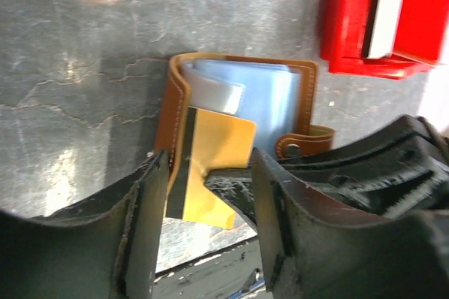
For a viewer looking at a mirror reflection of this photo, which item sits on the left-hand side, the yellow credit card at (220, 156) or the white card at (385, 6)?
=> the white card
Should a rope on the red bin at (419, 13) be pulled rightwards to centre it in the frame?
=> no
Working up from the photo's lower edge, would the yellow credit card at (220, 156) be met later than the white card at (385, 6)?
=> no
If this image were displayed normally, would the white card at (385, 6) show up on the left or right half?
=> right
